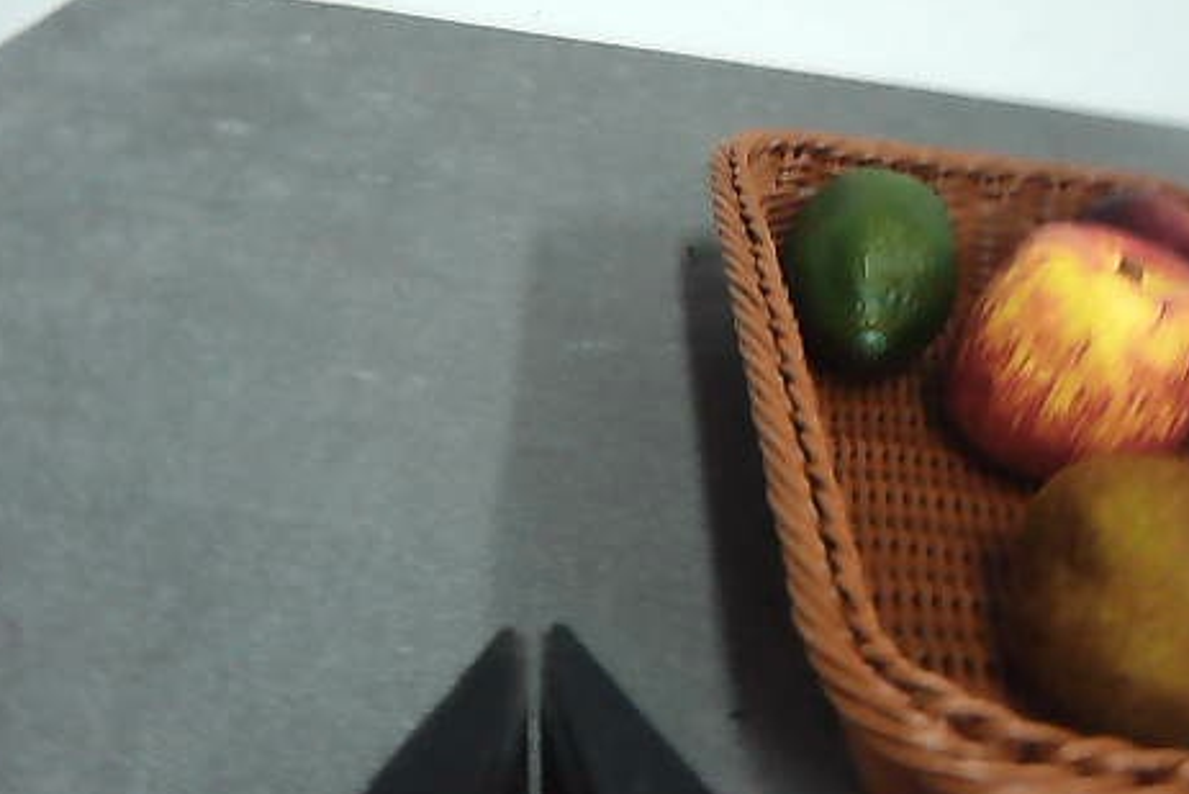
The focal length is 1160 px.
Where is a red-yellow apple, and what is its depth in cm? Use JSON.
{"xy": [1095, 343], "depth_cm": 31.4}
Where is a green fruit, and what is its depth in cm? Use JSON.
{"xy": [866, 253], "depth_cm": 36.2}
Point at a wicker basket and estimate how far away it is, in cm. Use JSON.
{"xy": [894, 522], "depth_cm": 32.8}
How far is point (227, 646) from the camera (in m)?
0.27
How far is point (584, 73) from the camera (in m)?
0.66
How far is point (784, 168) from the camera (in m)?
0.42
